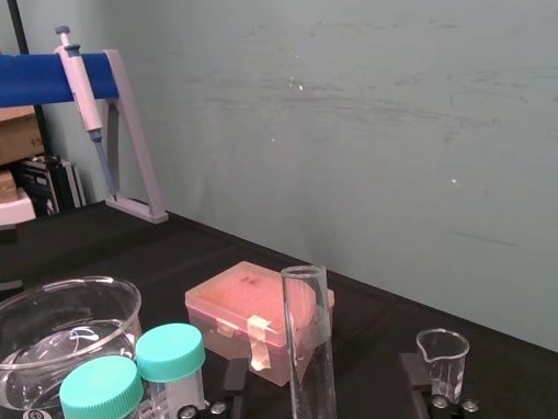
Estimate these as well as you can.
### Estimate depth: the point at [549, 55]. Give it in m.
around 0.549 meters

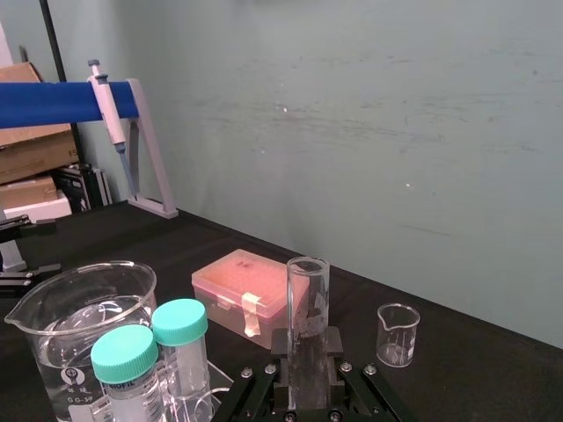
### Estimate depth: the point at [260, 110]. Give it in m.
around 0.897 meters

